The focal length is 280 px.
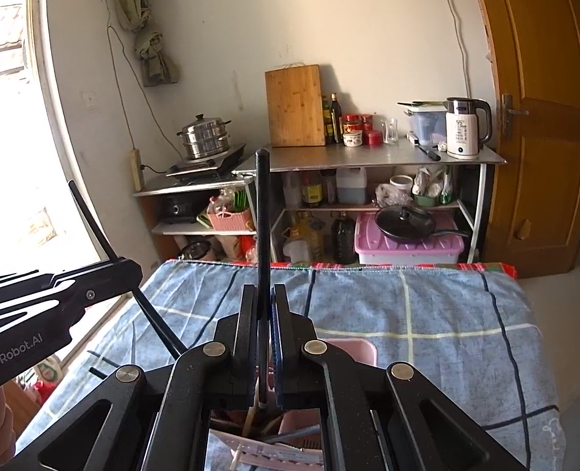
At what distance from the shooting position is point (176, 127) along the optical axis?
1.670 m

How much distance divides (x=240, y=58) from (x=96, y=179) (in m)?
1.048

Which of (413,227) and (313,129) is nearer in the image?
(413,227)

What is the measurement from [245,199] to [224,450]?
116.9 centimetres

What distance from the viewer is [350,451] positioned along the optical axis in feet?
0.144

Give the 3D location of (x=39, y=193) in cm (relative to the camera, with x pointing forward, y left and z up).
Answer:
(240.2, 310.8, 49.9)

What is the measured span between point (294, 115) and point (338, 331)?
127.5 centimetres

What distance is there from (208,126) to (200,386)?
1421 millimetres

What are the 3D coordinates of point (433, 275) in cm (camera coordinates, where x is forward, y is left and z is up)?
(46.4, -26.6, -7.4)

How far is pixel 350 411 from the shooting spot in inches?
2.17

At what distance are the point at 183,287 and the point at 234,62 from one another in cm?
139.0

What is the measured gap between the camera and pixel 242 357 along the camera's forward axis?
0.257ft

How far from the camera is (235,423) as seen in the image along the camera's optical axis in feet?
0.732

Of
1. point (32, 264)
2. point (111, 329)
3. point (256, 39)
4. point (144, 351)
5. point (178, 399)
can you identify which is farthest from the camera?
point (32, 264)

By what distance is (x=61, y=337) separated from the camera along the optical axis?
2.91 inches

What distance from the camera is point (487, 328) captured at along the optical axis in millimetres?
336

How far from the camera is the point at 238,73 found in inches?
55.32

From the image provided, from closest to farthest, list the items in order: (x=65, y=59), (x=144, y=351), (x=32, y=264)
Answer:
(x=144, y=351)
(x=65, y=59)
(x=32, y=264)

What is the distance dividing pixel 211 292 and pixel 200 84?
1.461 m

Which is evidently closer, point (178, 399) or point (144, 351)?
point (178, 399)

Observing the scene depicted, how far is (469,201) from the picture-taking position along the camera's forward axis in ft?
3.960

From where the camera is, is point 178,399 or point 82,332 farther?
point 82,332

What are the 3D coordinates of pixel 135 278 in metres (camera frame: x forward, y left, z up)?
(0.150, 0.093, -0.027)
